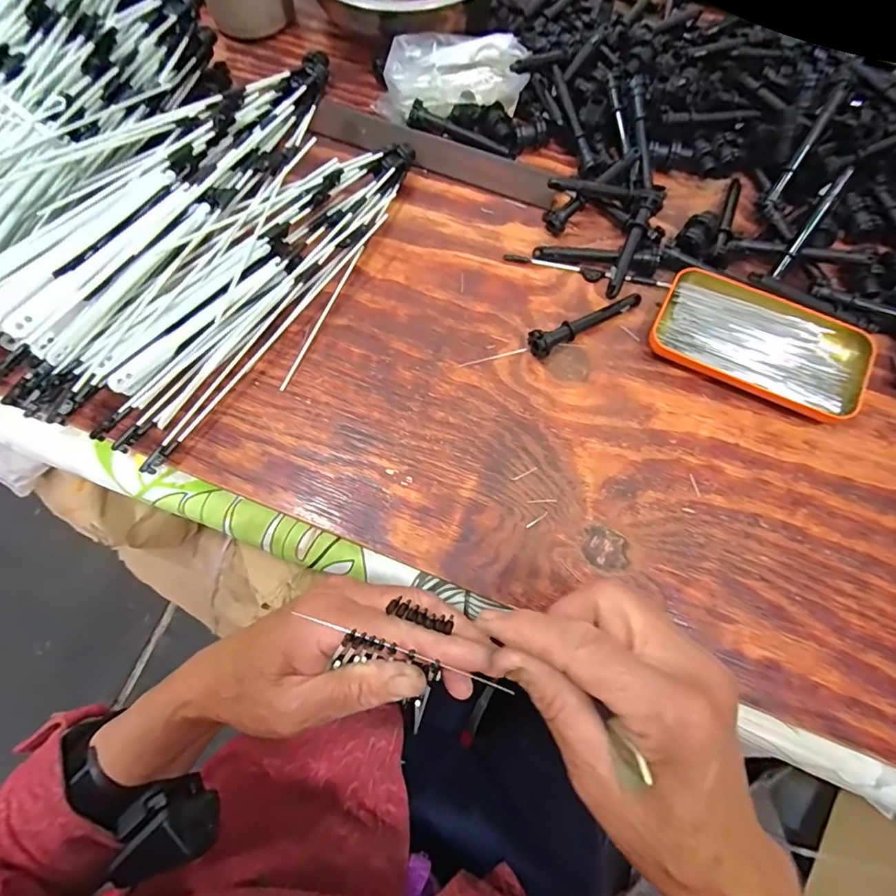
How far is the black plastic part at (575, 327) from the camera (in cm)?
37.3
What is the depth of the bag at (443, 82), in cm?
42.4
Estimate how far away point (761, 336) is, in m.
0.349
